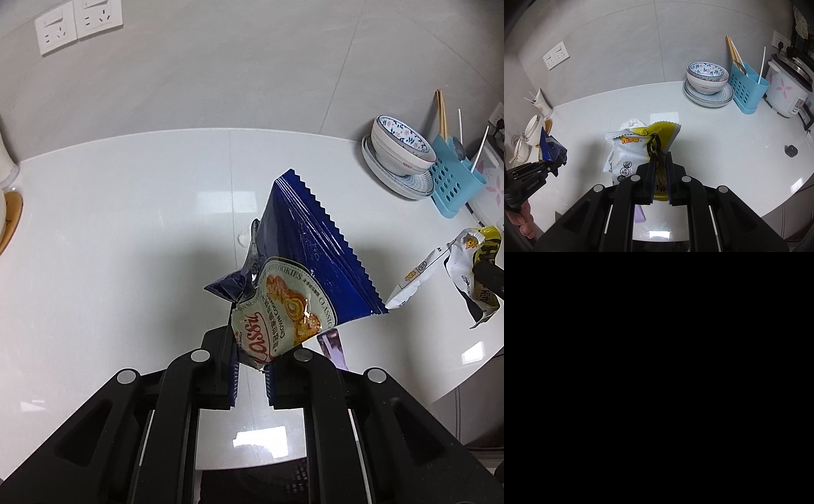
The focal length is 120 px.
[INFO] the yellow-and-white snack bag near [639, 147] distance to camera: 12.4 cm
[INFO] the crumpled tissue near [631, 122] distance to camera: 34.5 cm
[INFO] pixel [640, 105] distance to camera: 42.2 cm
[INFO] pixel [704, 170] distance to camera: 26.6 cm
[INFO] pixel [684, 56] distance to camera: 38.8 cm
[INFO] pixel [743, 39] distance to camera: 29.1 cm
